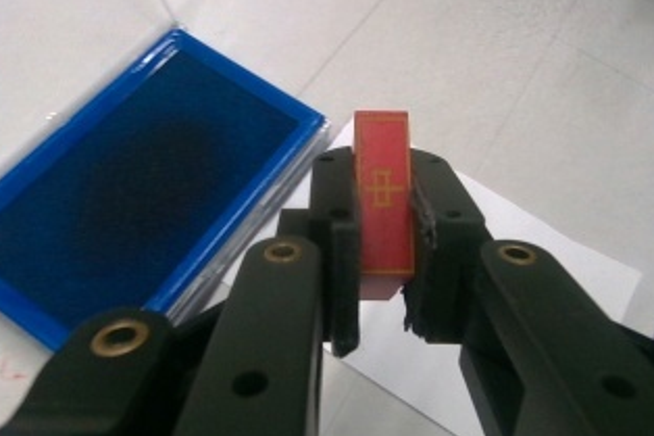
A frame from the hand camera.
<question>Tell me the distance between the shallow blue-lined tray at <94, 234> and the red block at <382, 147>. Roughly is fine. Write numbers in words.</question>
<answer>Twelve centimetres</answer>
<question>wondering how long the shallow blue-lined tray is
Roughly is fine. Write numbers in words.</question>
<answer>Thirteen centimetres</answer>
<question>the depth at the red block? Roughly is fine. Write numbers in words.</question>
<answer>Ten centimetres</answer>
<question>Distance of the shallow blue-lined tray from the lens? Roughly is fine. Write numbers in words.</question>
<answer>Seventeen centimetres</answer>
